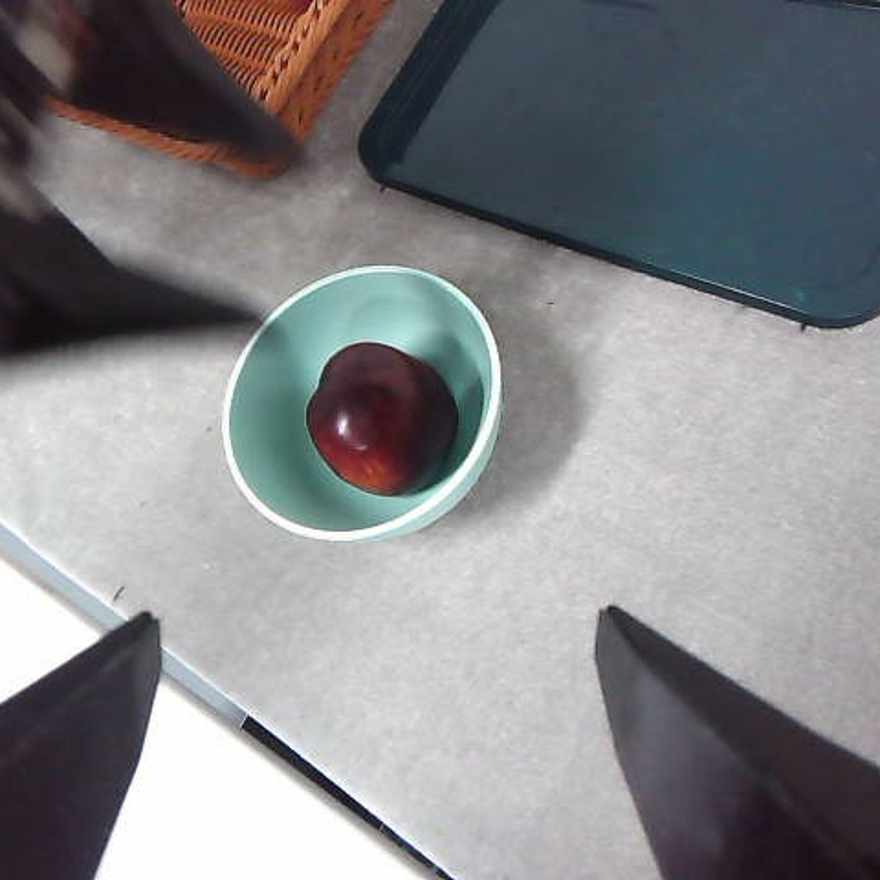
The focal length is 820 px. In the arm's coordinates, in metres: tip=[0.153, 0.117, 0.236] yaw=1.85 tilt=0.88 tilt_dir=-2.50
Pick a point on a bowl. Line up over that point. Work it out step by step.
Bowl: at (270, 395)
Spot straight below the gripper: (604, 752)
Gap right in the image ≈ -0.128 m
Gap up in the image ≈ 0.152 m
Image right, in the arm's axes = (cos(yaw), sin(yaw)) = (cos(1.85), sin(1.85)) = (-0.276, 0.961)
Image up, in the arm's axes = (-sin(yaw), cos(yaw)) = (-0.961, -0.276)
Move = gap right * image right + gap up * image up = -0.128 * (-0.276, 0.961) + 0.152 * (-0.961, -0.276) = (-0.111, -0.165) m
Goal = tip + move = (0.153, 0.117) + (-0.111, -0.165) = (0.042, -0.048) m
Length of the move = sqrt((-0.111)^2 + (-0.165)^2) = 0.199 m
Lined up already (within 0.02 m)? 0.199 >= 0.02, so no
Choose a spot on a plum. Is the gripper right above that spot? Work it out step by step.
Plum: at (384, 417)
Spot straight below the gripper: (604, 752)
Gap right in the image ≈ -0.061 m
Gap up in the image ≈ 0.117 m
Image right, in the arm's axes = (cos(yaw), sin(yaw)) = (cos(1.85), sin(1.85)) = (-0.276, 0.961)
Image up, in the arm's axes = (-sin(yaw), cos(yaw)) = (-0.961, -0.276)
Move = gap right * image right + gap up * image up = -0.061 * (-0.276, 0.961) + 0.117 * (-0.961, -0.276) = (-0.096, -0.091) m
Goal = tip + move = (0.153, 0.117) + (-0.096, -0.091) = (0.057, 0.026) m
Length of the move = sqrt((-0.096)^2 + (-0.091)^2) = 0.132 m
Lined up (within 0.02 m)? 0.132 >= 0.02, so no
